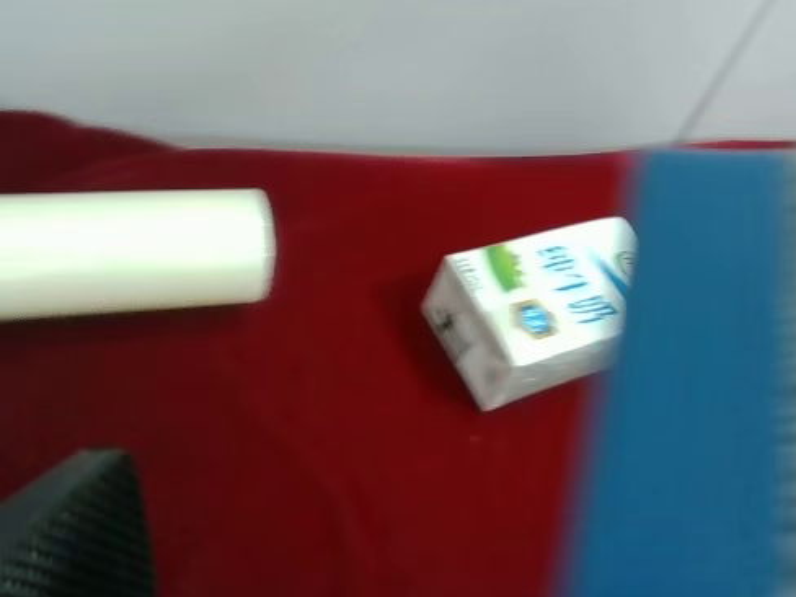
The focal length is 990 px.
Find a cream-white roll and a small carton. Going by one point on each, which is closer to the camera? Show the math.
Cream-white roll: pixel (114, 252), depth ≈ 39.1 cm
Small carton: pixel (524, 312), depth ≈ 44.8 cm
Comparison: 39.1 < 44.8
Closer: cream-white roll
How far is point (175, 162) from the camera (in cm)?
48.5
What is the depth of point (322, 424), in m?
0.420
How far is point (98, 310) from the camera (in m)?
0.406
